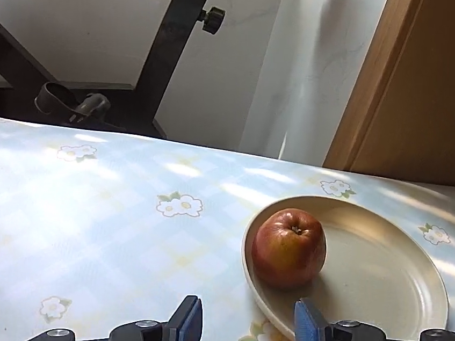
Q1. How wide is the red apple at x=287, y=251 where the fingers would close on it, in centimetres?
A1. 5.8 centimetres

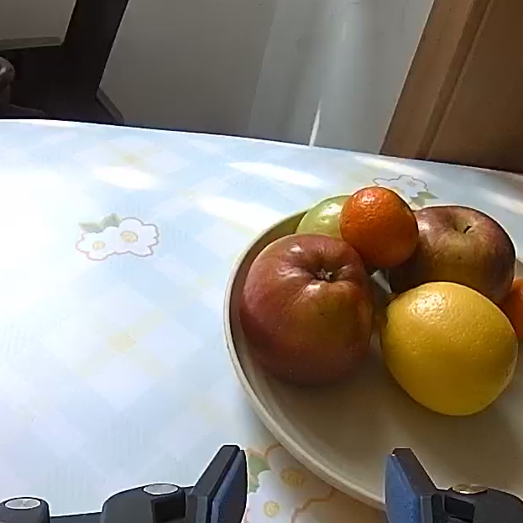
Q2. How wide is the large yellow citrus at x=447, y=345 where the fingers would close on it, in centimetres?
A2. 6.3 centimetres

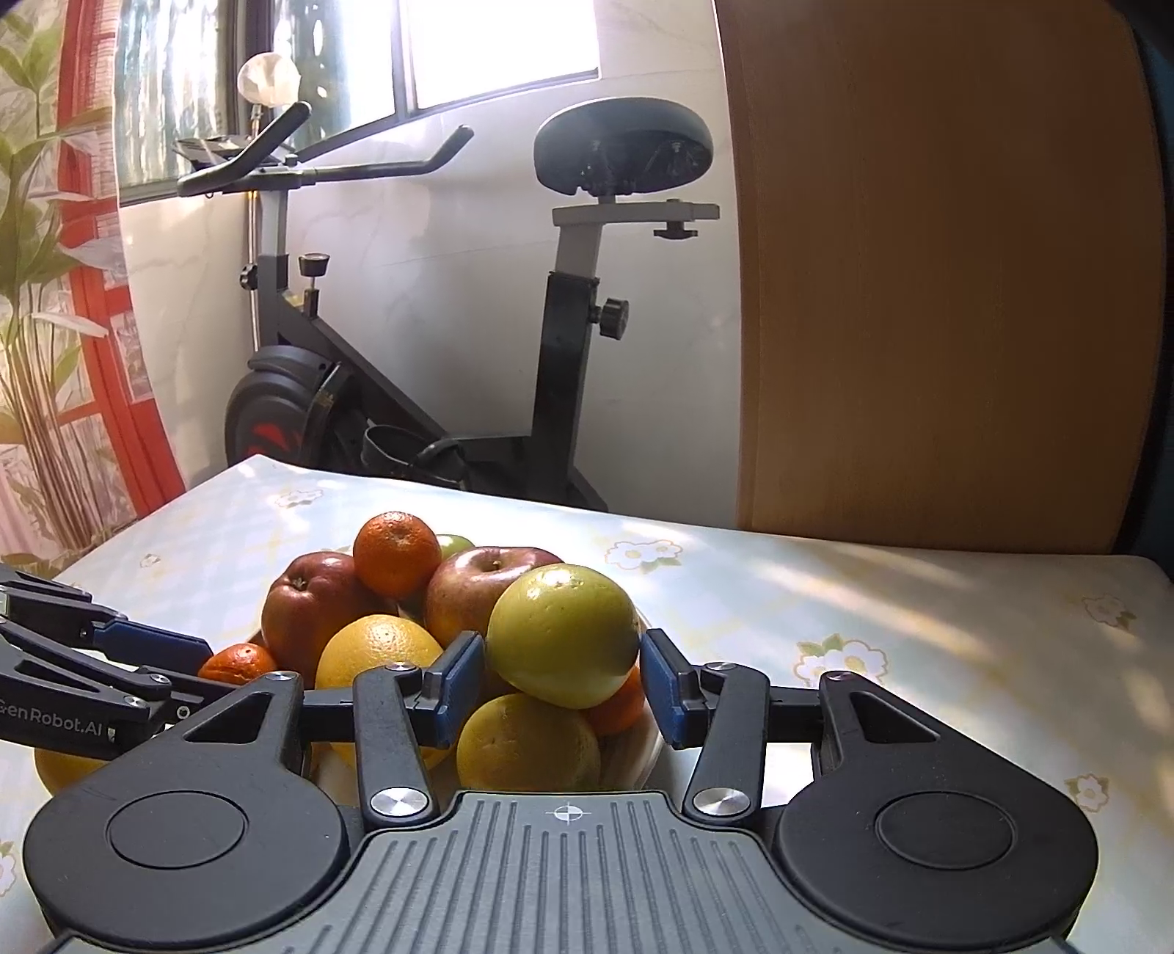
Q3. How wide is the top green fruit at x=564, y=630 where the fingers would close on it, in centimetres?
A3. 3.8 centimetres

